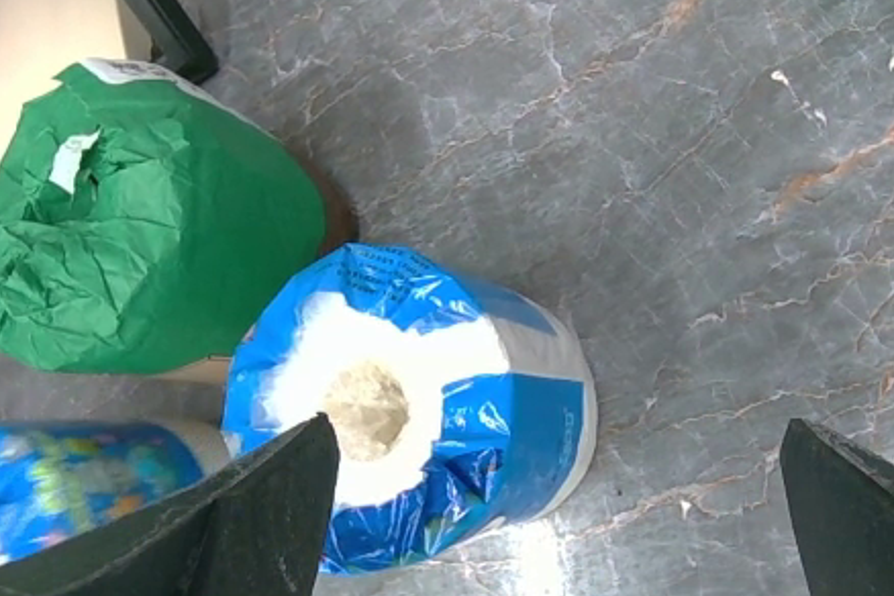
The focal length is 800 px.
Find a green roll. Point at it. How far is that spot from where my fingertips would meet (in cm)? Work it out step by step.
Where the fingertips would meet: pixel (557, 437), depth ≈ 14.9 cm
Green roll: pixel (147, 221), depth ≈ 28.4 cm
Forward = object depth - fingertip depth = 28.4 - 14.9 = 13.5 cm
Right of the fingertips ≈ -14.8 cm
Down from the fingertips ≈ -5.8 cm
Distance = √(forward² + right² + down²) = √(13.5² + (-14.8)² + (-5.8)²) = 20.9 cm
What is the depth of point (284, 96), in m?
0.42
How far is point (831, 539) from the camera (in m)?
0.12
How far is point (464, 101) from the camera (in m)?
0.39
